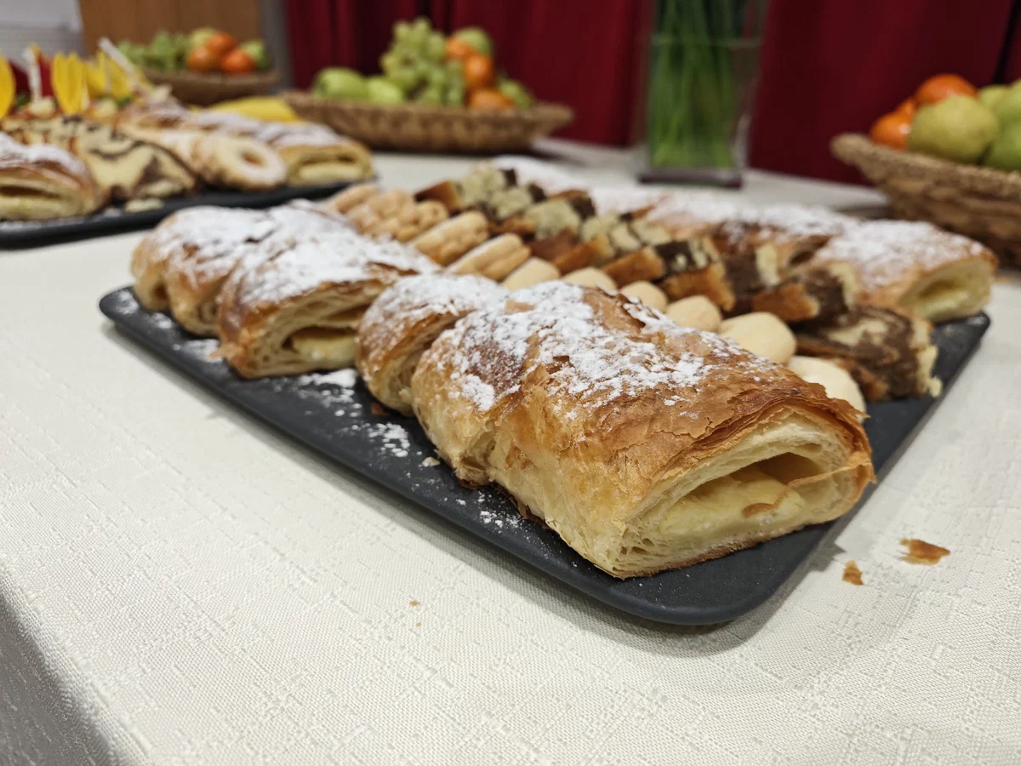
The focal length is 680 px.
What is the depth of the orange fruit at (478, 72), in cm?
122.0
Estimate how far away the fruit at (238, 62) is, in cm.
149.0
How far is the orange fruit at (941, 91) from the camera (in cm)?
78.0
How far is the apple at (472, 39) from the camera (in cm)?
126.0
